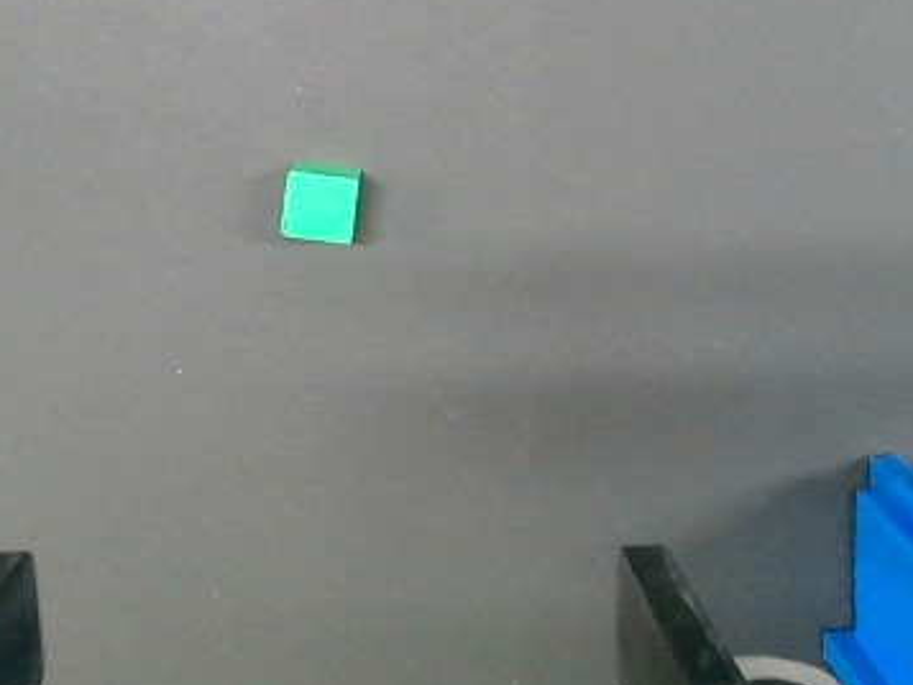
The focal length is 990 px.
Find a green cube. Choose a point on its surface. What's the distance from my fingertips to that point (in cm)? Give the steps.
Where the fingertips would meet: pixel (331, 615), depth: about 16.4 cm
Green cube: pixel (320, 208), depth: about 52.1 cm
Forward = object depth - fingertip depth = 52.1 - 16.4 = 35.7 cm
Right of the fingertips: about -2.8 cm
Down from the fingertips: about -7.9 cm
Distance = sqrt(forward^2 + right^2 + down^2) = sqrt(35.7^2 + (-2.8)^2 + (-7.9)^2) = 36.7 cm
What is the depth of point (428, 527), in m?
0.59
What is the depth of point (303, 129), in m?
0.54
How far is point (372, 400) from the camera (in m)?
0.58
